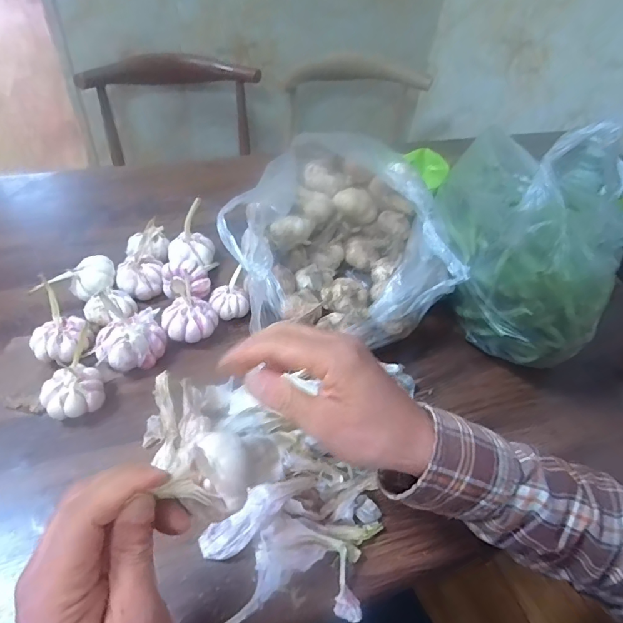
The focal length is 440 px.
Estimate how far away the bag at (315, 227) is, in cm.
49.8
